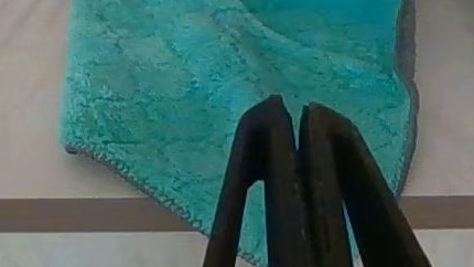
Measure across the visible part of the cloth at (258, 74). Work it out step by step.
Physical span ≈ 18.9 cm
Endpoints: (63, 90), (413, 62)
Apparent span = √((413 − 63)² + (90 − 62)²) = 351 px
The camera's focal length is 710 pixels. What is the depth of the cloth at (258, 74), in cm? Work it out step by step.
Depth = focal length × physical span / apparent span = 710 × 18.9 / 351 = 38.2 cm
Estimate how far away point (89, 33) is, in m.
0.393
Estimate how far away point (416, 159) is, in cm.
34.7
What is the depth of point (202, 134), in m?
0.340
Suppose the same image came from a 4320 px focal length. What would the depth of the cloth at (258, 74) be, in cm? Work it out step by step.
Depth = focal length × physical span / apparent span = 4320 × 18.9 / 351 = 232.6 cm
